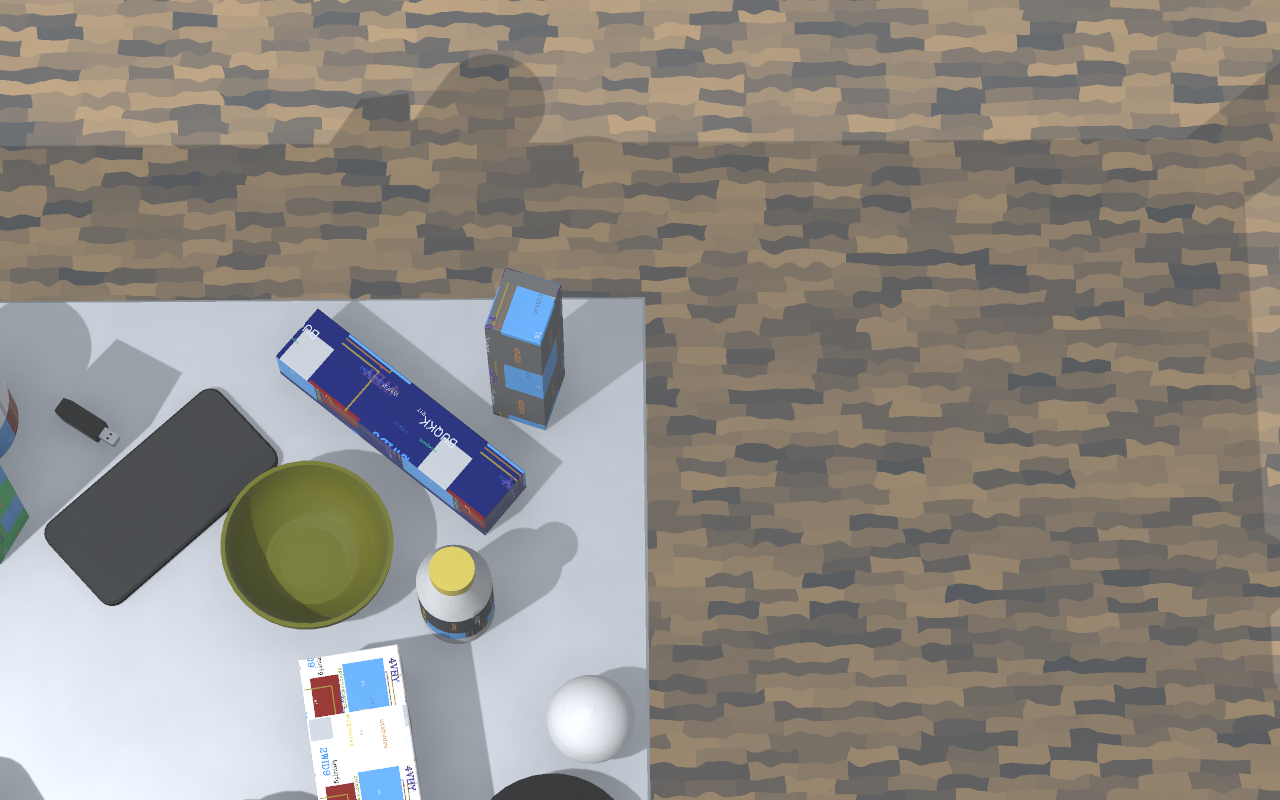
What does the ball measure across?
0.2 ft
I'm wondering whether the box at (401, 421) is less wide than 0.2 ft. Answer yes or no.
yes
How long is the box at (401, 421) physically?
0.6 ft
Report the longest visible dimension of the phone.
0.5 ft
